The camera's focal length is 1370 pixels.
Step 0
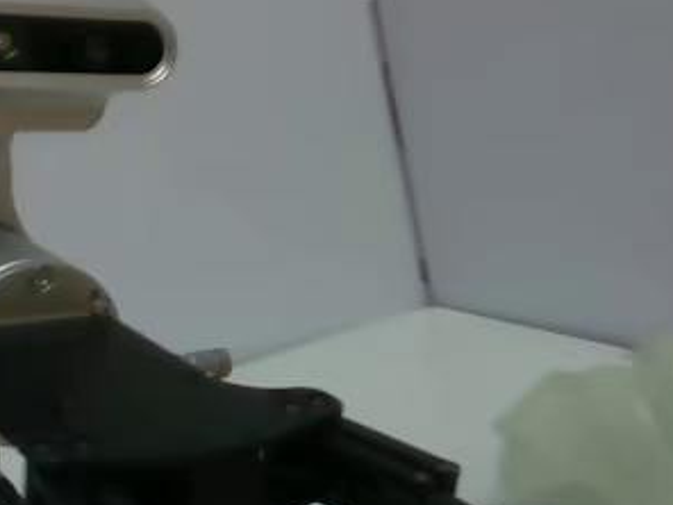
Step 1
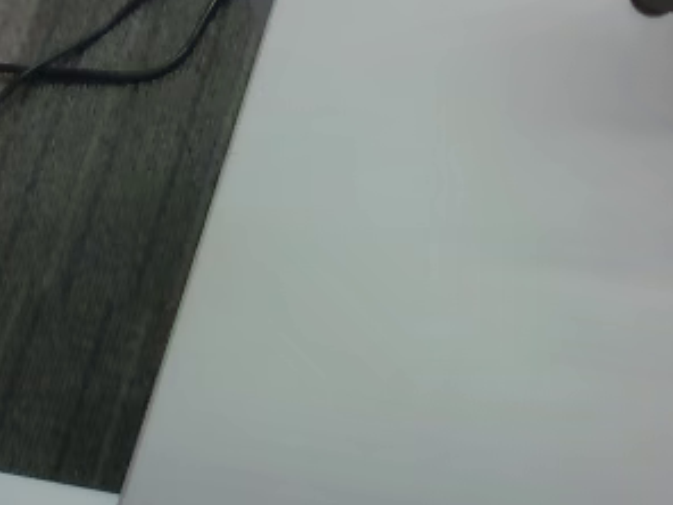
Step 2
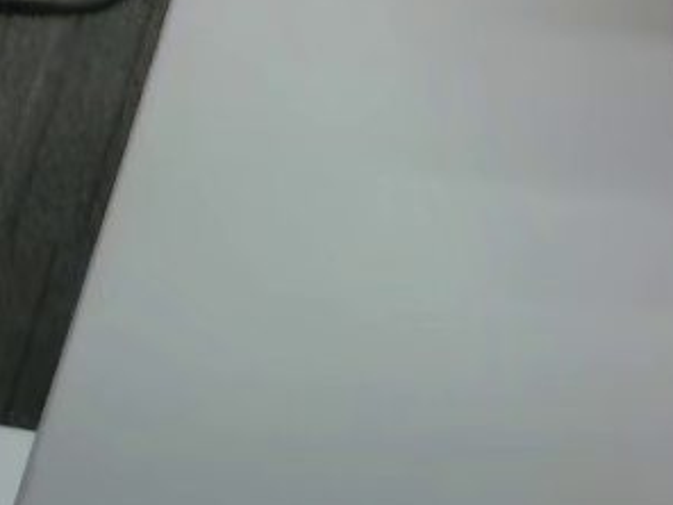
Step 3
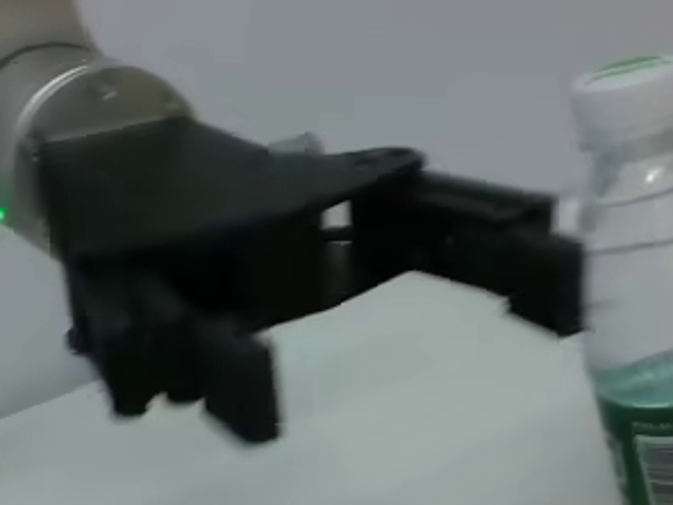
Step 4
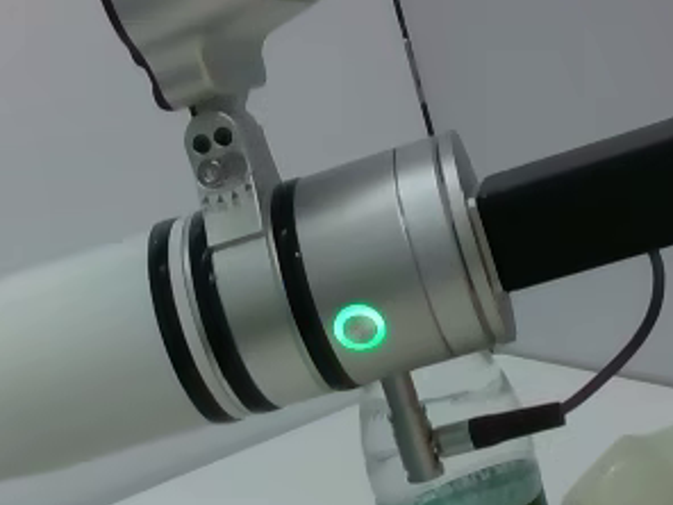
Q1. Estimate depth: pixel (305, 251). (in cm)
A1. 37.6 centimetres

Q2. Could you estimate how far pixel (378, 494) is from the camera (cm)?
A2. 48.7 centimetres

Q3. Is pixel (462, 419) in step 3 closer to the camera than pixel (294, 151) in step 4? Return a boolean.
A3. true

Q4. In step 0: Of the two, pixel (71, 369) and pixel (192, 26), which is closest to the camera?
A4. pixel (71, 369)

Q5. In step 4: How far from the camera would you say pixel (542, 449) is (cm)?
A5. 77.1 centimetres

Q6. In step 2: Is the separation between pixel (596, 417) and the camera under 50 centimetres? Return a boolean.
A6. true

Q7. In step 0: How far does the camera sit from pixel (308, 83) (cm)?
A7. 98.5 centimetres

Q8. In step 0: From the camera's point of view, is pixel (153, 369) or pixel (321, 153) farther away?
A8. pixel (321, 153)

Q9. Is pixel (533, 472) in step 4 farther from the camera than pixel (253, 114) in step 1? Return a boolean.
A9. true

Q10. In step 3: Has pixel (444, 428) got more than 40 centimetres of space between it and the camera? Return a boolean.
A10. true

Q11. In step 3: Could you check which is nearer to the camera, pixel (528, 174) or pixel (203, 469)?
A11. pixel (203, 469)

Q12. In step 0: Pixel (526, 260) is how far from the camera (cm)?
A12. 91.4 centimetres

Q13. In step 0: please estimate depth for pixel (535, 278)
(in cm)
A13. 91.2 centimetres

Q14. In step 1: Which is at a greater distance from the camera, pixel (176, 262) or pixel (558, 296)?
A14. pixel (176, 262)

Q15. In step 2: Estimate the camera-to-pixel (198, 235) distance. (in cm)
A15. 25.0 centimetres

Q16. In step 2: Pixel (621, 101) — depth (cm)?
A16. 25.4 centimetres

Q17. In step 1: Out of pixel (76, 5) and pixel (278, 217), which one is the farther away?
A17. pixel (76, 5)

